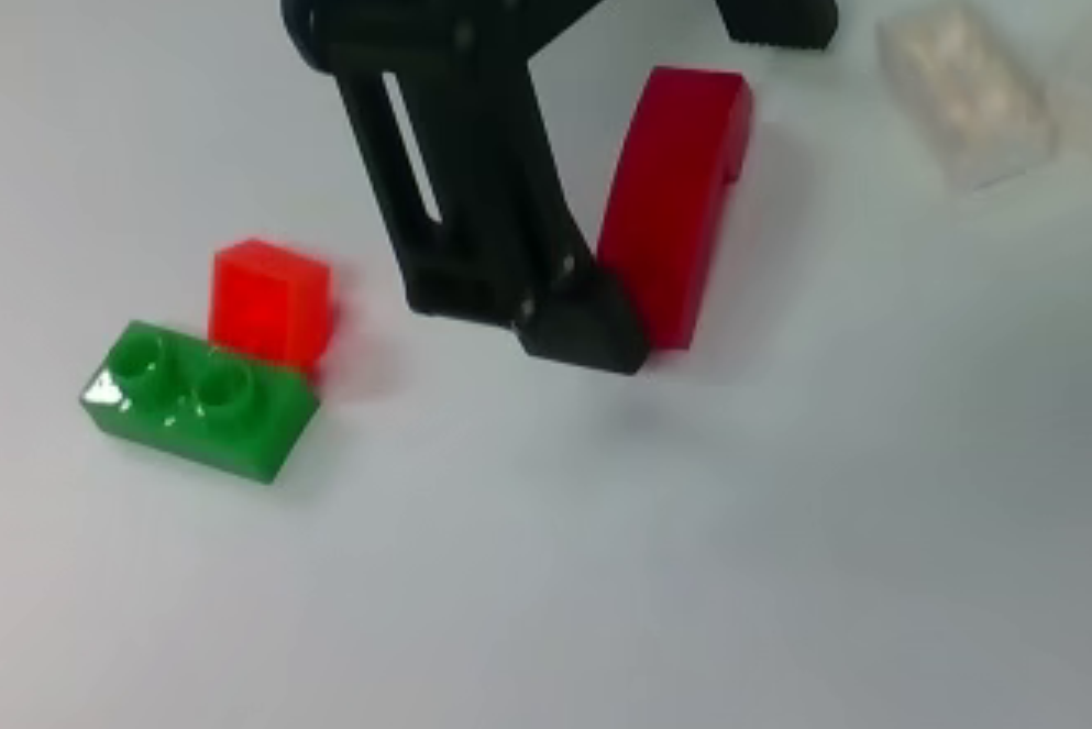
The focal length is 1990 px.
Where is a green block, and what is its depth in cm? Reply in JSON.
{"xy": [176, 394], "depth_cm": 30.0}
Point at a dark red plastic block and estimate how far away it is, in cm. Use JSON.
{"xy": [691, 130], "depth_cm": 30.7}
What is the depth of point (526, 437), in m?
0.30
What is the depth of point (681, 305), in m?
0.29
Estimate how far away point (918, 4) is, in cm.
33.6
